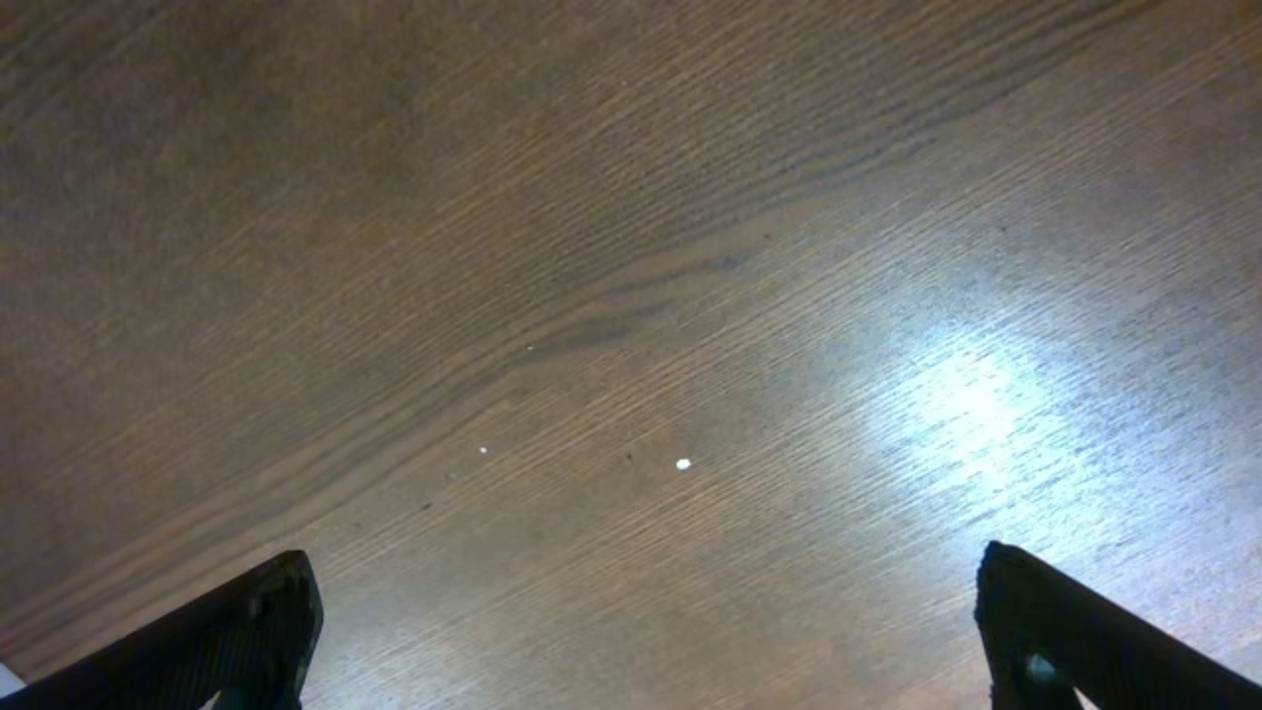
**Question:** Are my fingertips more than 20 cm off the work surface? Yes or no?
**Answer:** No.

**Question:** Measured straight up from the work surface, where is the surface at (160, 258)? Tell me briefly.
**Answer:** It's 0.0 cm up.

